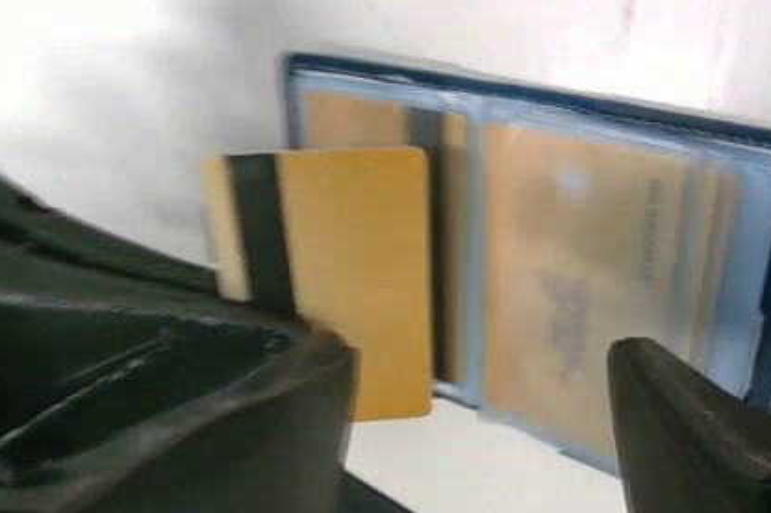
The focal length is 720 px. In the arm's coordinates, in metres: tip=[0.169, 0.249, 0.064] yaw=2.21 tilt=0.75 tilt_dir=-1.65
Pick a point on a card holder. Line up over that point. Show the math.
Card holder: at (601, 221)
Spot straight below the gripper: (579, 284)
Gap right in the picture ≈ 0.005 m
Gap up in the picture ≈ 0.018 m
Picture right, in the arm's axes = (cos(yaw), sin(yaw)) = (cos(2.21), sin(2.21)) = (-0.597, 0.803)
Picture up, in the arm's axes = (-sin(yaw), cos(yaw)) = (-0.803, -0.597)
Move = gap right × picture right + gap up × picture up = 0.005 × (-0.597, 0.803) + 0.018 × (-0.803, -0.597) = (-0.017, -0.007) m
New position = tip + move = (0.169, 0.249) + (-0.017, -0.007) = (0.152, 0.242) m
Distance to move = √((-0.017)² + (-0.007)²) = 0.018 m
Lined up to begin with (within 0.02 m)? 0.018 < 0.02, so yes
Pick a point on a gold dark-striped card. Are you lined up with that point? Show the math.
Gold dark-striped card: at (317, 230)
Spot straight below the gripper: (579, 284)
Gap right in the picture ≈ -0.057 m
Gap up in the picture ≈ 0.012 m
Picture right, in the arm's axes = (cos(yaw), sin(yaw)) = (cos(2.21), sin(2.21)) = (-0.597, 0.803)
Picture up, in the arm's axes = (-sin(yaw), cos(yaw)) = (-0.803, -0.597)
Move = gap right × picture right + gap up × picture up = -0.057 × (-0.597, 0.803) + 0.012 × (-0.803, -0.597) = (0.024, -0.053) m
New position = tip + move = (0.169, 0.249) + (0.024, -0.053) = (0.193, 0.196) m
Distance to move = √(0.024² + (-0.053)²) = 0.058 m
Lined up (within 0.02 m)? 0.058 ≥ 0.02, so no
